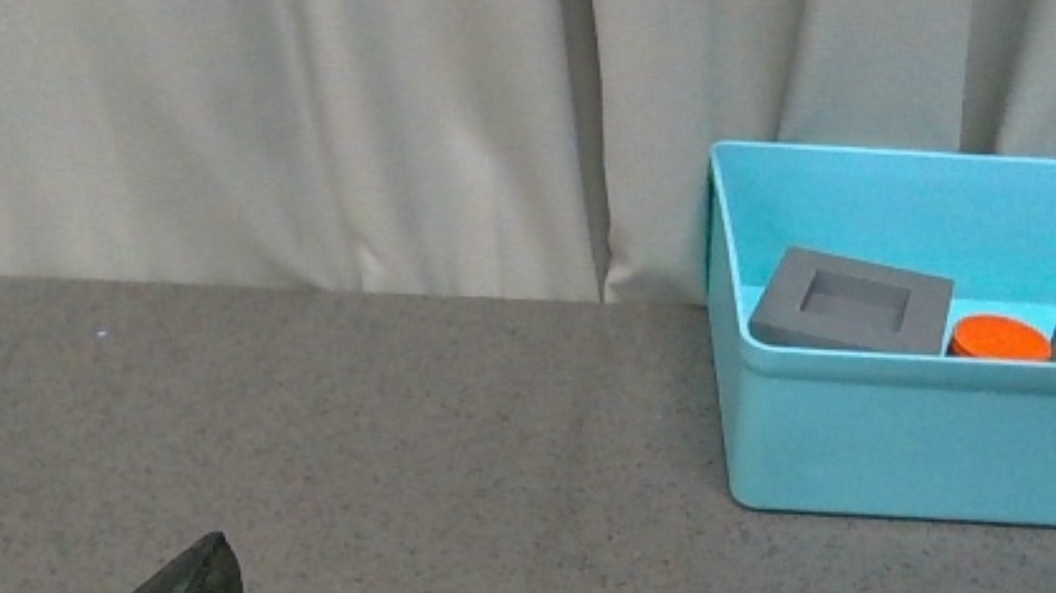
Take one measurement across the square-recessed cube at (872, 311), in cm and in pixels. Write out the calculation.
Physical size ≈ 8.8 cm
Opposite edges: (766, 292), (942, 325)
Size in the image = sqrt((942 - 766)^2 + (325 - 292)^2) = 179 px
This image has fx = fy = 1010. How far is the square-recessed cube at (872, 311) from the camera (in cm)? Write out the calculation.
Depth = focal length * physical size / size in the image = 1010 * 8.8 / 179 = 49.7 cm
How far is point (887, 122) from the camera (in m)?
0.61
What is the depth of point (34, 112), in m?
0.62
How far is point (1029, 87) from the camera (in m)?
0.60
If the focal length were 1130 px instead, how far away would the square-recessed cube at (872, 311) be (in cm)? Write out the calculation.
Depth = focal length * physical size / size in the image = 1130 * 8.8 / 179 = 55.6 cm
